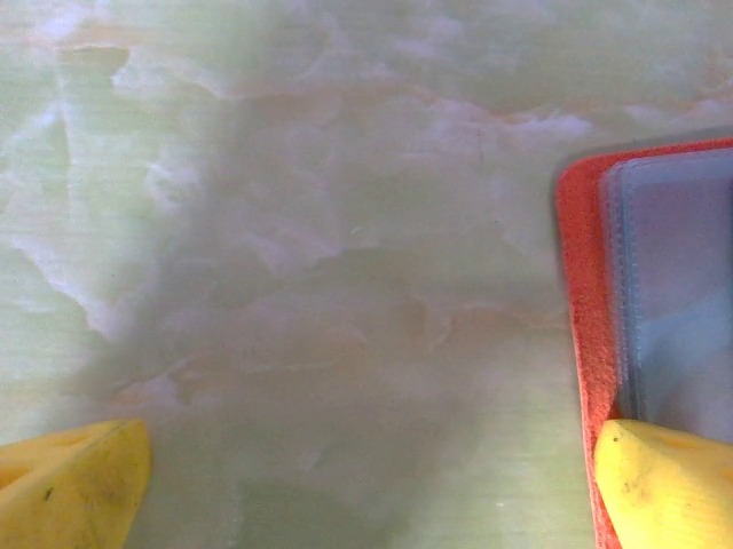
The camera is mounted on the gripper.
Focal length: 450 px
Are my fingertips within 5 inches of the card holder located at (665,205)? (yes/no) yes
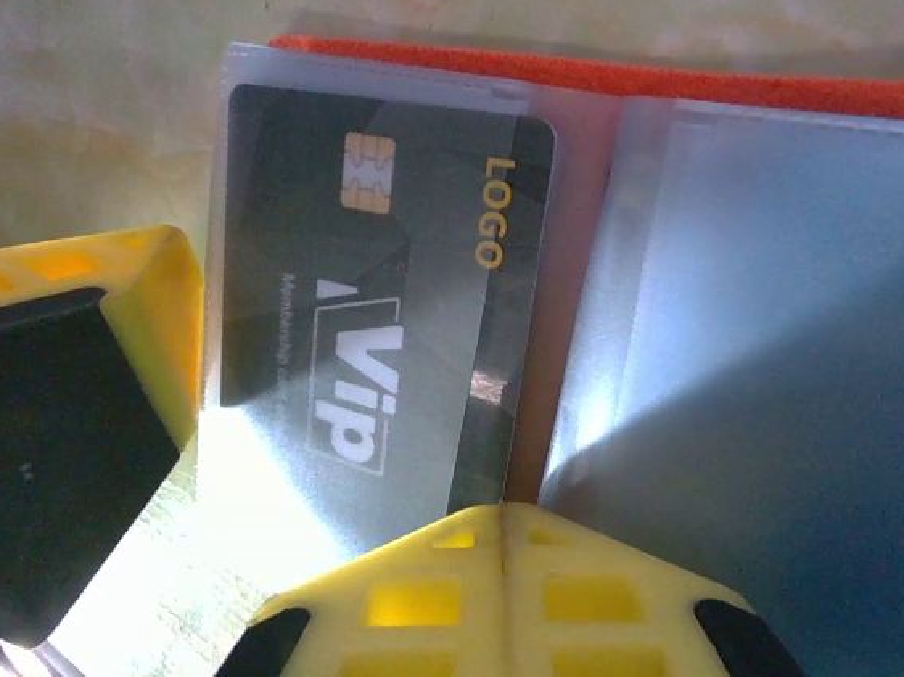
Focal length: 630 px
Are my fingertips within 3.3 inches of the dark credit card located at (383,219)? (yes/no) yes
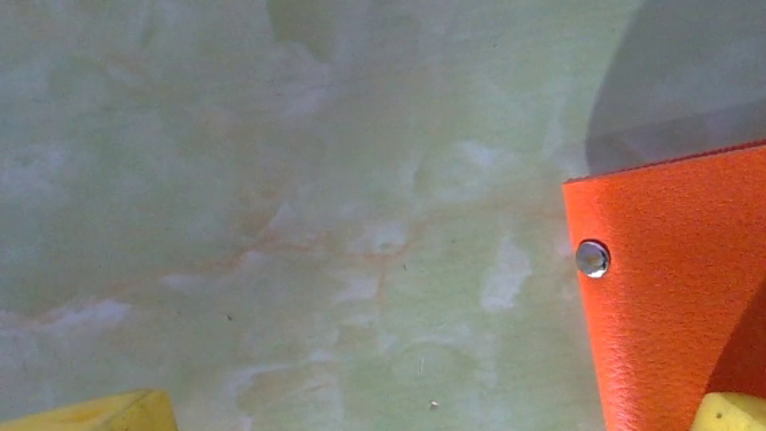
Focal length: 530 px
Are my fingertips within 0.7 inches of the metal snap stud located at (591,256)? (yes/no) no
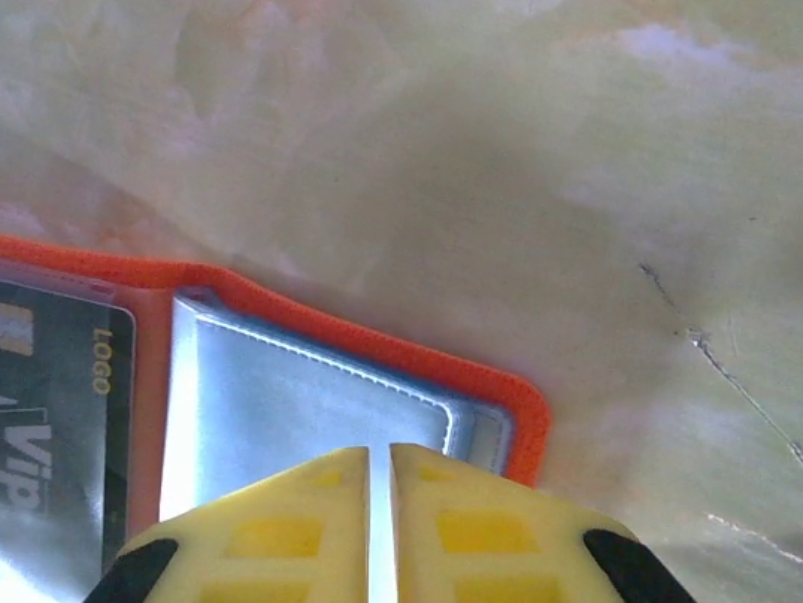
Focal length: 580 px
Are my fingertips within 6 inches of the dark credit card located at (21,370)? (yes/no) yes
